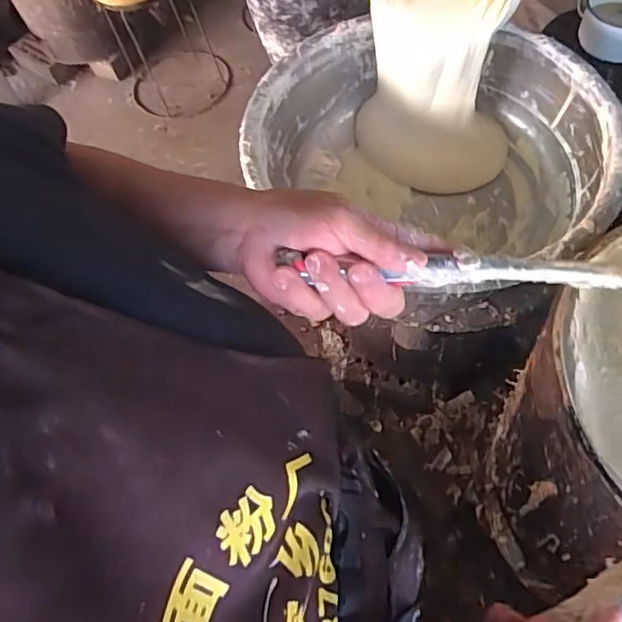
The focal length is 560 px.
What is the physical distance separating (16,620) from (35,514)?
31 millimetres

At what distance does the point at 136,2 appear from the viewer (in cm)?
155.9

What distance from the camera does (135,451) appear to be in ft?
0.828

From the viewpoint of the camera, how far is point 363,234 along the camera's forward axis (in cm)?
31.9

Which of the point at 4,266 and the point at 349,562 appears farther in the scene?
the point at 349,562

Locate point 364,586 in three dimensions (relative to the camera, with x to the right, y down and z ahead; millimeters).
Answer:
(38, 180, 399)

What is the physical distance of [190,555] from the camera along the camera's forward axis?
0.274 meters

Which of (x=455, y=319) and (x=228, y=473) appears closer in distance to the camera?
(x=228, y=473)

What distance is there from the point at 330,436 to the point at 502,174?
826 mm

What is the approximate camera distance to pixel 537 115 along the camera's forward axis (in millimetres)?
972

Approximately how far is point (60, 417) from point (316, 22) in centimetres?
111.1

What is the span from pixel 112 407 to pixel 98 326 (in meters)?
0.034

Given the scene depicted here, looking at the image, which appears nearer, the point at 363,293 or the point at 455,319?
the point at 363,293

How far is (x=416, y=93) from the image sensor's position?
0.982 m

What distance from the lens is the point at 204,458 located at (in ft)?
0.907

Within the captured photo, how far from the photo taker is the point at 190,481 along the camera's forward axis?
0.271 metres

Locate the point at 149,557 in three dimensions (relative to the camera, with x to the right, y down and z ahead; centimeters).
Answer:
(-6.5, 10.0, 25.6)

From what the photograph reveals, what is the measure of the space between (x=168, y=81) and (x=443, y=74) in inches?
53.04

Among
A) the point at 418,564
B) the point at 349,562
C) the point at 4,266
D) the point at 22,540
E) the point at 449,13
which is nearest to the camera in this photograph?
the point at 22,540

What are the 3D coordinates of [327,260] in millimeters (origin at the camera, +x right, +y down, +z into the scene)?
(10, -30, 320)

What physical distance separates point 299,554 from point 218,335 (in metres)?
0.131

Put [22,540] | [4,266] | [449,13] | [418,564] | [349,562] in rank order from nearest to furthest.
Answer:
[22,540], [4,266], [349,562], [418,564], [449,13]

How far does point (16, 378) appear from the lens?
0.220m
